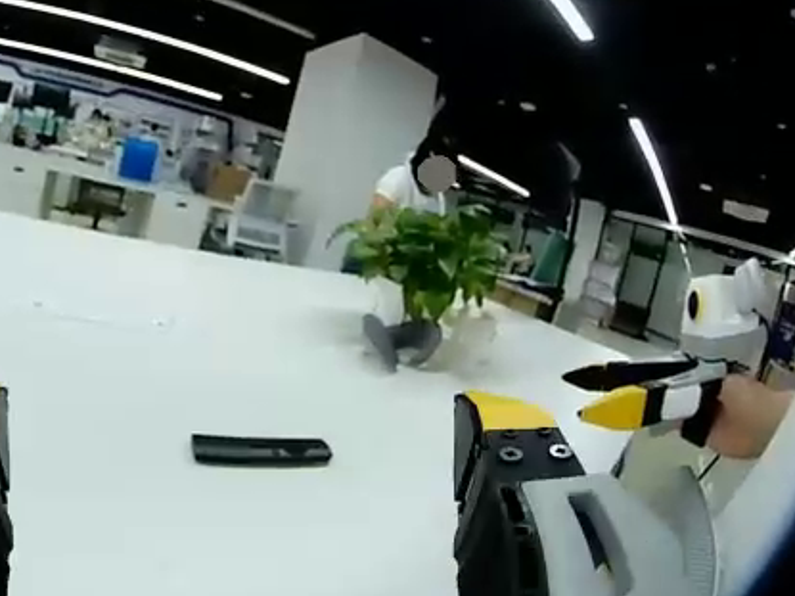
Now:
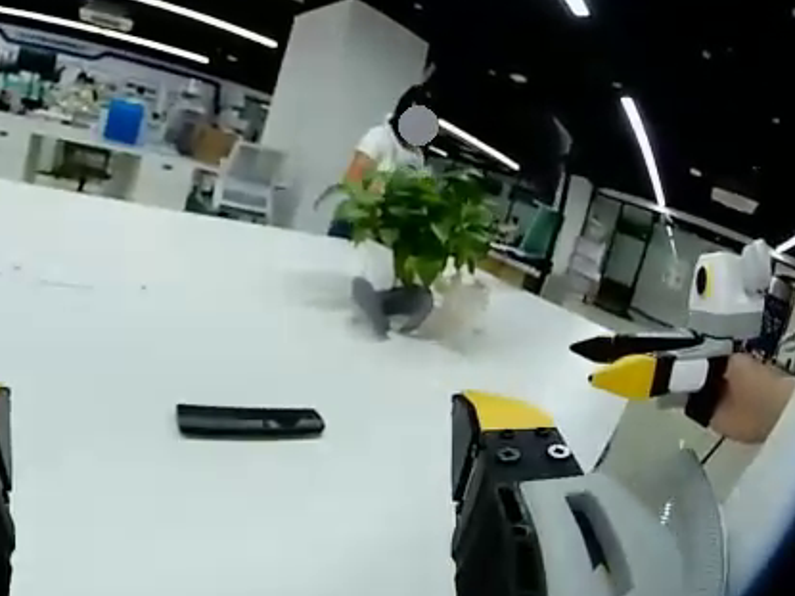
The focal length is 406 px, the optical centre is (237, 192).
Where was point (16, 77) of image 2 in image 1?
[31, 112]
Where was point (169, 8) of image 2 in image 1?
[182, 46]
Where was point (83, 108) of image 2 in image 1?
[98, 144]
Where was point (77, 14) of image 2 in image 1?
[92, 51]
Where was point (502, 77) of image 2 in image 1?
[512, 106]
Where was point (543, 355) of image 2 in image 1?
[544, 382]
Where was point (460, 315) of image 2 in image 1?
[467, 346]
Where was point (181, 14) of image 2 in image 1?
[193, 51]
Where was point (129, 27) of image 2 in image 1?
[142, 64]
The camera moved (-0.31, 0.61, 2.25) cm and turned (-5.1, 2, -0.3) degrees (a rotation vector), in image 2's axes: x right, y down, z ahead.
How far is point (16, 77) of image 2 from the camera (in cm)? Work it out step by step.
Match in image 1: (31, 112)
Lens distortion: too large to triangulate
Depth by eye: about 417.1 cm
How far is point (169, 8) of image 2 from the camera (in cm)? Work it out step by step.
Match in image 1: (182, 46)
Lens distortion: too large to triangulate
Depth by eye: about 422.1 cm
